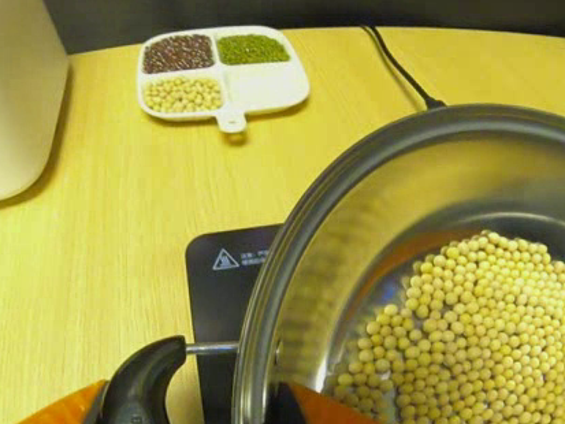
Need the closer of the black induction cooktop at <223, 255> and the steel pot at <415, 186> to the camera. -> The steel pot is closer.
depth from camera for pixel <500, 308> -> I'd estimate 201 mm.
As seen in the photo, which lies farther from the camera: pixel <516, 41> or pixel <335, 127>? -> Looks like pixel <516, 41>.
Estimate the distance that separates the steel pot at <415, 186> and the black induction cooktop at <223, 255>. -> Best guess: 106 mm.
I need to know which of pixel <552, 368> and pixel <21, 88> is farther from the camera. -> Pixel <21, 88> is more distant.
Out of pixel <370, 100> and pixel <82, 263>, which is closer in? -> Pixel <82, 263>.
